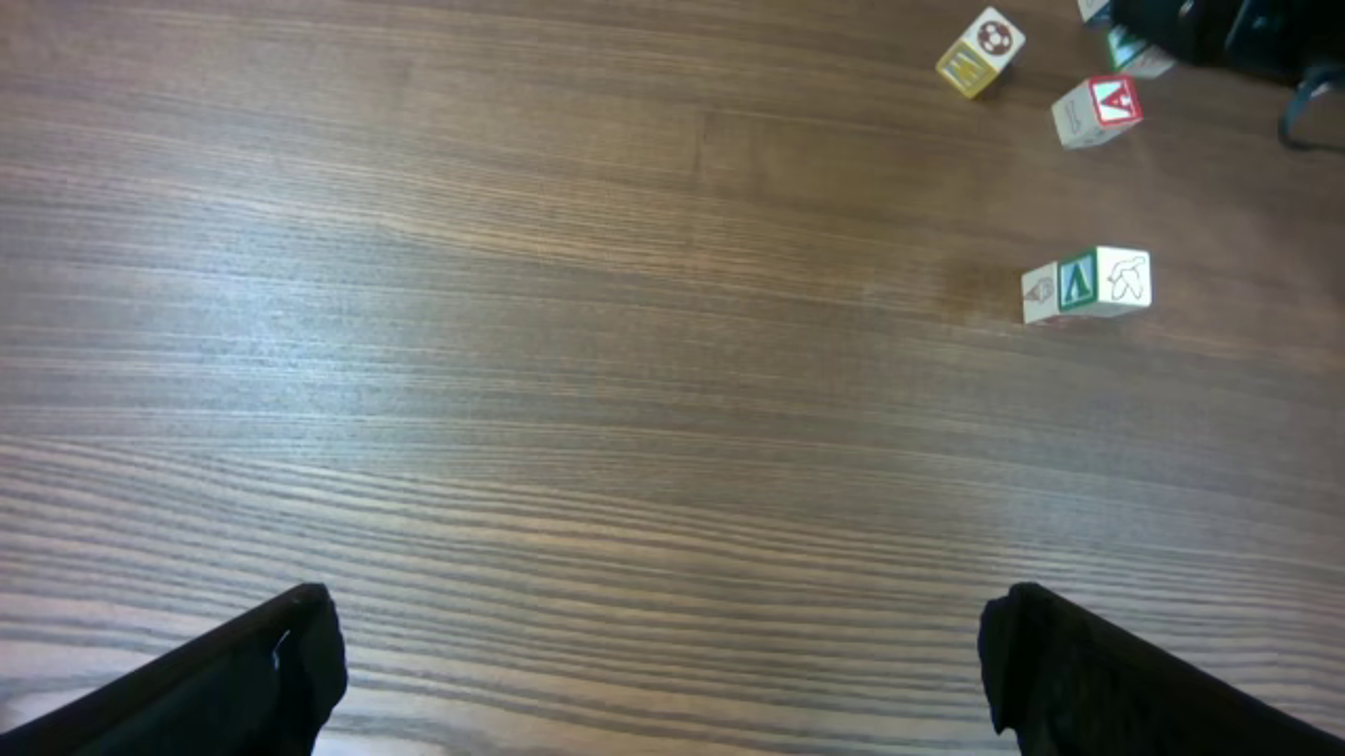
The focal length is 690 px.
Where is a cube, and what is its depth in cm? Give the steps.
Location: (1095, 112)
Edge pixels: (1087, 81), (1106, 141)
Apparent size = sqrt((1106 - 1087)^2 + (141 - 81)^2) = 63 px
Physical size: about 3.7 cm
Distance from the camera = focal length * physical size / apparent size = 690 * 3.7 / 63 = 40.5 cm
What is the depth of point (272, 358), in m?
0.341
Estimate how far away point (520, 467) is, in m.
0.351
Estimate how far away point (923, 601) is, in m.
0.371
